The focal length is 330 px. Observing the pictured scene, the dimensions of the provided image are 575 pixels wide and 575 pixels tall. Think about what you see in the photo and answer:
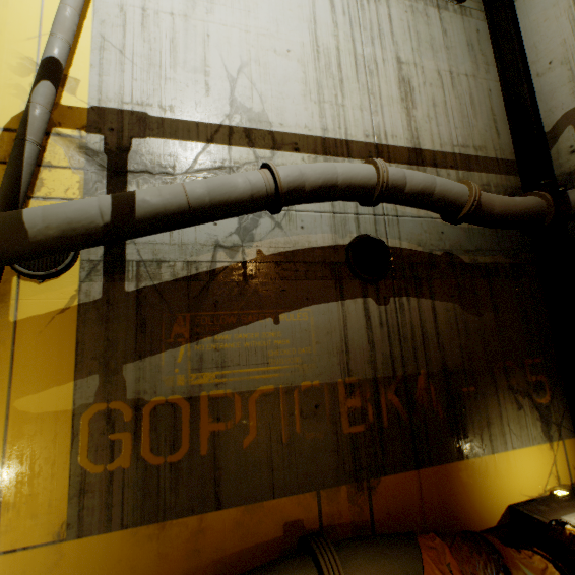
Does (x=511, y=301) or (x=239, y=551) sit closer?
(x=239, y=551)

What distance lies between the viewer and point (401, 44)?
6.55 metres

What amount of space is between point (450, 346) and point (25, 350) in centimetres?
617

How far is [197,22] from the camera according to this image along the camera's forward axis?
5206mm

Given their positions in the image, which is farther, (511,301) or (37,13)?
(511,301)

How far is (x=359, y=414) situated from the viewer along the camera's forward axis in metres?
4.94

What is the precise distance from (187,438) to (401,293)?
3930mm

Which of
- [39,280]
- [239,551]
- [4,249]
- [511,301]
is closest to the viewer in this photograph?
[4,249]

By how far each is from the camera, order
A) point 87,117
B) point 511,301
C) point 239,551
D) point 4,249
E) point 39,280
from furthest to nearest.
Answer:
1. point 511,301
2. point 87,117
3. point 239,551
4. point 39,280
5. point 4,249

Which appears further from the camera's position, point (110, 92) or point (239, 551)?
point (110, 92)

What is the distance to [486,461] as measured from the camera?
18.0ft

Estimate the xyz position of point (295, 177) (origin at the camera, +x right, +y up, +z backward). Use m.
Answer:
(0.09, 1.33, -3.88)

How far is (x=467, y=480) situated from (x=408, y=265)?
3.50 metres

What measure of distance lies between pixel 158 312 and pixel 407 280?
4013 mm

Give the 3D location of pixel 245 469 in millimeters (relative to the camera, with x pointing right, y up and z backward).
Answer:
(-560, -2388, -4323)

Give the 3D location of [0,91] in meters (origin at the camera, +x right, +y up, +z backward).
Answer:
(-3.84, 2.62, -4.13)

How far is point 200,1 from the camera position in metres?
5.29

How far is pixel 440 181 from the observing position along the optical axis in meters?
4.59

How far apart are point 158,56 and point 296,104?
2.29m

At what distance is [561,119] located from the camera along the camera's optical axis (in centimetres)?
635

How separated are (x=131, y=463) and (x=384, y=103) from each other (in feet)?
23.3

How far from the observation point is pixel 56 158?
421 cm

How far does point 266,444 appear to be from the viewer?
4.46m
